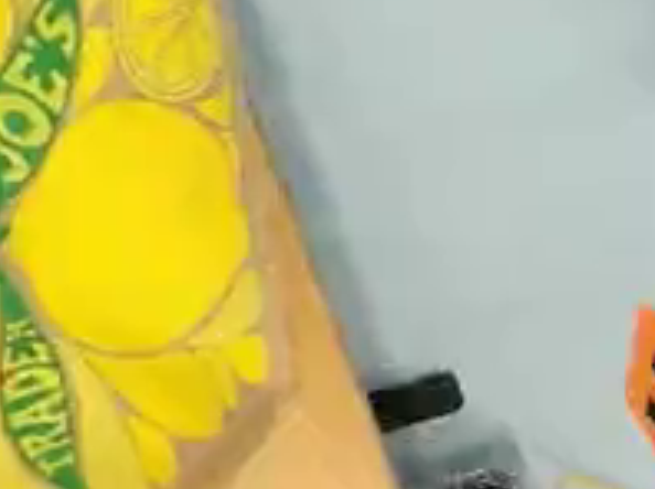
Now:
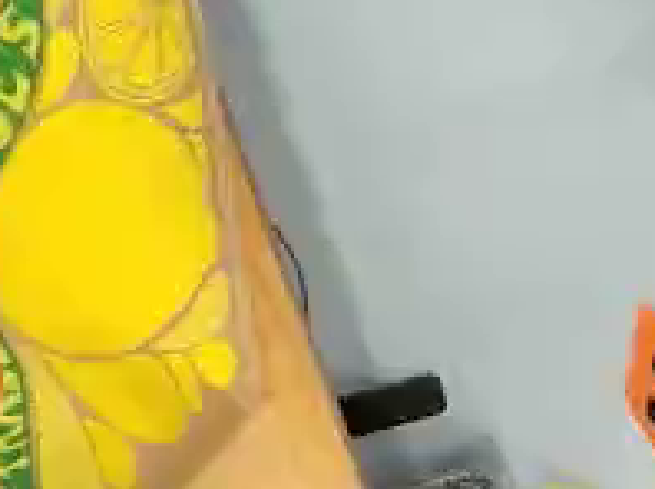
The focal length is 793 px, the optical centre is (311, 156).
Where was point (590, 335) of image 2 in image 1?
[605, 329]
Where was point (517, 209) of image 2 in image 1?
[530, 205]
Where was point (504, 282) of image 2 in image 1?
[518, 278]
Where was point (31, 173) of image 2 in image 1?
[68, 171]
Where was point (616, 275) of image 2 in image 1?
[631, 269]
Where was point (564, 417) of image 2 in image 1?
[580, 412]
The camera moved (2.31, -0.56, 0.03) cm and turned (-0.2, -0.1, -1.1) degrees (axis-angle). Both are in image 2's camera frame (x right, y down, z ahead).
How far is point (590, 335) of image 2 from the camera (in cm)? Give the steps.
Same point in image 1: (605, 329)
Lens distortion: small
With the camera's turn undone = (605, 329) rotated by (0.2, 0.1, 1.1) degrees = (603, 332)
Shift in x = 603 - 590 = 13 px
Pixels from centre = 603 - 311 = 292 px
Depth = (focal length * move right - pixels from centre * move ahead) / shift = (793 * 2.31 - 292 * 0.03) / 13 = (1831.83 - 8.76) / 13 = 1823.07 / 13 = 140.2 cm
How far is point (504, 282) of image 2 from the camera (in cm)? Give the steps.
Same point in image 1: (518, 278)
Lens distortion: small
With the camera's turn undone = (518, 278) rotated by (0.2, 0.1, 1.1) degrees = (517, 279)
Shift in x = 517 - 504 = 13 px
Pixels from centre = 517 - 311 = 206 px
Depth = (focal length * move right - pixels from centre * move ahead) / shift = (793 * 2.31 - 206 * 0.03) / 13 = (1831.83 - 6.18) / 13 = 1825.65 / 13 = 140.4 cm
